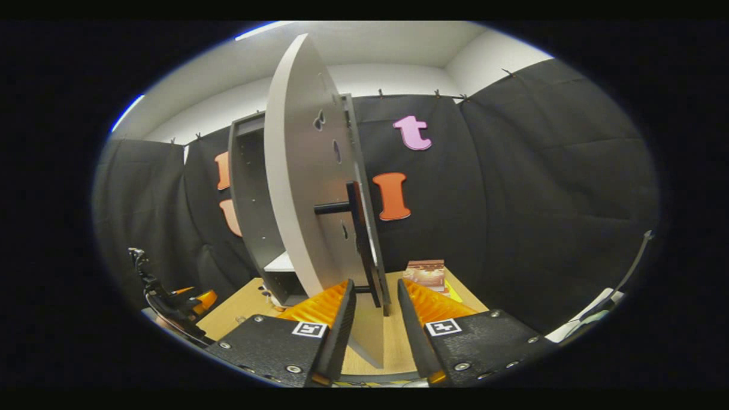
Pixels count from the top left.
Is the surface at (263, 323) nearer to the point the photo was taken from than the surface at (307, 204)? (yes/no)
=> yes
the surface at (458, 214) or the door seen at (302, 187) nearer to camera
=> the door seen at (302, 187)
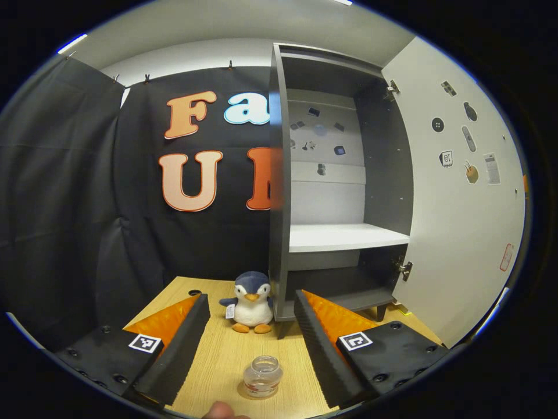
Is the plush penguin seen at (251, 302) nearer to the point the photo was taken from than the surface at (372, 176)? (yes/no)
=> yes
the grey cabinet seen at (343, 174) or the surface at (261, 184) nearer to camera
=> the grey cabinet seen at (343, 174)
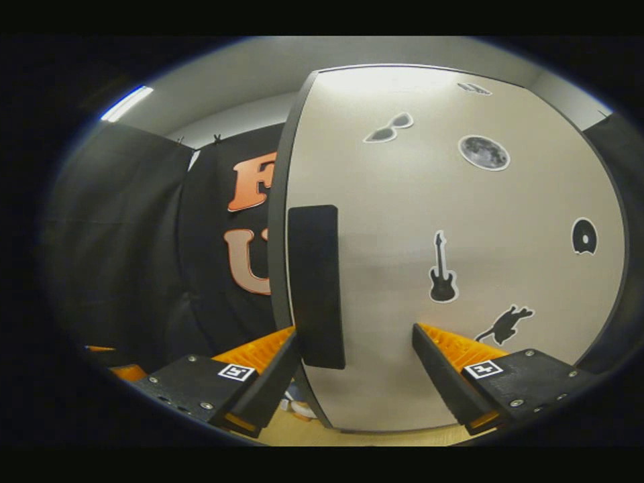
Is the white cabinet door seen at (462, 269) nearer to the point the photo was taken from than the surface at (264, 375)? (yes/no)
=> no
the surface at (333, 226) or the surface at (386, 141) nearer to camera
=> the surface at (333, 226)
